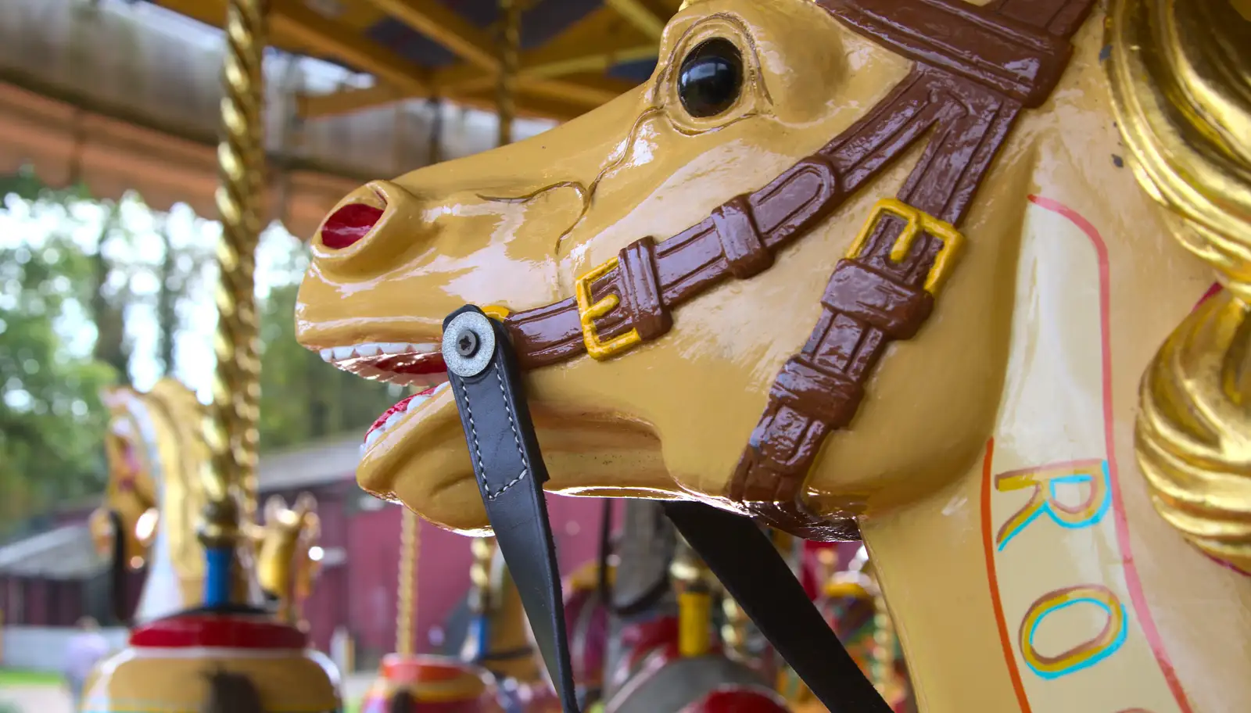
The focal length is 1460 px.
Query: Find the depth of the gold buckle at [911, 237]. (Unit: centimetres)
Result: approx. 93.3 cm
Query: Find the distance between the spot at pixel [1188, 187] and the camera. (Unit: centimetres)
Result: approx. 89.5 cm
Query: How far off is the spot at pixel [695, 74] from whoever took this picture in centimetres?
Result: approx. 98.7 cm
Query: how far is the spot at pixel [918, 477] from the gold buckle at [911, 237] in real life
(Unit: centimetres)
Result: approx. 15.4 cm
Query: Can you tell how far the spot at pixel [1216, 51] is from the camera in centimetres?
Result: approx. 91.0 cm
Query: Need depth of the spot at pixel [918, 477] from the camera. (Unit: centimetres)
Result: approx. 93.6 cm
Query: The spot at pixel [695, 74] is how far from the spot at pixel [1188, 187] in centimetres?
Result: approx. 32.3 cm
